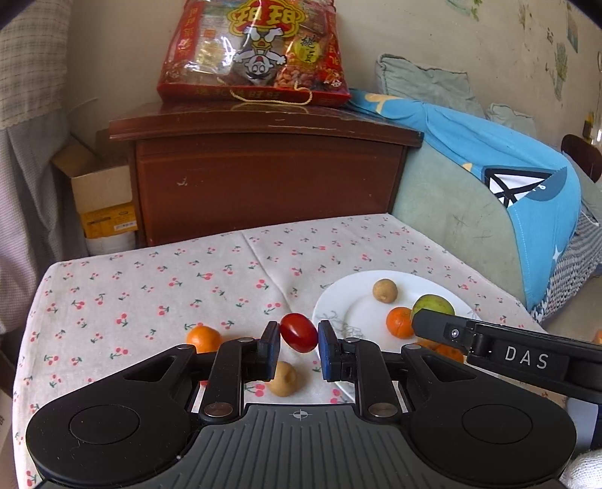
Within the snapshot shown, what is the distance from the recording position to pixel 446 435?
0.05 metres

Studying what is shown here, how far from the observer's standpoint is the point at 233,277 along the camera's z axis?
1.026ft

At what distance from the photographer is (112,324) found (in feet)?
0.75

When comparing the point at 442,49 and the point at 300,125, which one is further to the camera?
the point at 442,49

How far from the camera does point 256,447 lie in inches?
1.86

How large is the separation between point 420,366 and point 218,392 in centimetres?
6.1

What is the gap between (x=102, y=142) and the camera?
55.5 centimetres

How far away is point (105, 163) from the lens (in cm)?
48.1

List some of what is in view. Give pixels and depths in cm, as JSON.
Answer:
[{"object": "red tomato", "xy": [298, 332], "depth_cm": 14.3}]

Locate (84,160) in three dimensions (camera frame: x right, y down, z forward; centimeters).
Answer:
(-49.4, -22.6, 46.6)

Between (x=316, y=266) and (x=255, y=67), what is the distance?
0.41 m

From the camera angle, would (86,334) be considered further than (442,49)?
No

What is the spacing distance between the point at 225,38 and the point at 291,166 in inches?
12.48

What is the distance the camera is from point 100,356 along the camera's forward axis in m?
0.20

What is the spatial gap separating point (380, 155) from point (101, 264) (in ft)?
1.49

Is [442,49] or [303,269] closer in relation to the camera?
[303,269]

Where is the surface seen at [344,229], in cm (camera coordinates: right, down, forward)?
(6.8, -4.9, 43.9)

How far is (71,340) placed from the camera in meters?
0.20
